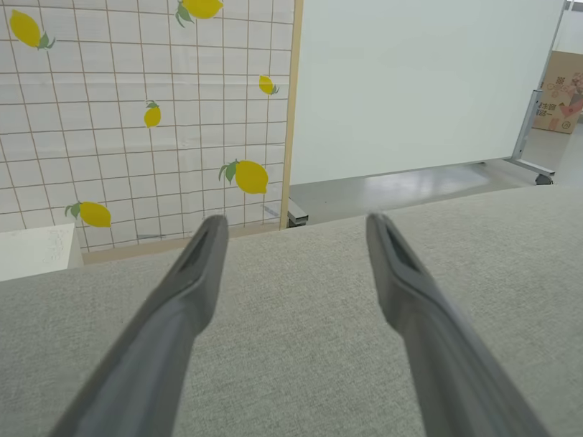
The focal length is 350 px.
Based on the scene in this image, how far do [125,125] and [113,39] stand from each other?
14.7 centimetres

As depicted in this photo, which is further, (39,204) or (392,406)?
(39,204)

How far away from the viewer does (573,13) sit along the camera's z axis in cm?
259.7

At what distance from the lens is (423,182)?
1.354 meters

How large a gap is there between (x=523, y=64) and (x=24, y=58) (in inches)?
59.60

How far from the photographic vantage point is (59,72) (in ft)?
1.798

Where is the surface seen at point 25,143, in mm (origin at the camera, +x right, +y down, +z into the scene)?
(-458, -128, 574)

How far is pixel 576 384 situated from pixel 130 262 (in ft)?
0.967

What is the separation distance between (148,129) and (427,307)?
677mm

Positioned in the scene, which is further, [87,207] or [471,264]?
[87,207]

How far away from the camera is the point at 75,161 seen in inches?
24.52

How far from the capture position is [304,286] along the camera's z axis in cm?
24.9

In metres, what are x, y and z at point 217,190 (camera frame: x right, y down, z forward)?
(-0.167, -0.064, 0.775)

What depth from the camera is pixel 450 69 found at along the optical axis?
44.16 inches

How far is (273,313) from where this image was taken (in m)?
0.222

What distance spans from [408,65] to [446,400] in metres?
1.143

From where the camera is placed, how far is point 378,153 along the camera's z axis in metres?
1.154

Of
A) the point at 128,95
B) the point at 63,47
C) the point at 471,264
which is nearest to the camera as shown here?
the point at 471,264

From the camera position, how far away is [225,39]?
635 mm

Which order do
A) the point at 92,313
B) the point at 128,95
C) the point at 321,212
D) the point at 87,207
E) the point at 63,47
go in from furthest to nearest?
the point at 321,212, the point at 87,207, the point at 128,95, the point at 63,47, the point at 92,313

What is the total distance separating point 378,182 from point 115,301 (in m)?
1.162

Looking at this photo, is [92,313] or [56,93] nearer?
[92,313]

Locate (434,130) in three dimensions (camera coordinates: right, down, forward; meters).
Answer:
(0.491, -0.309, 1.215)
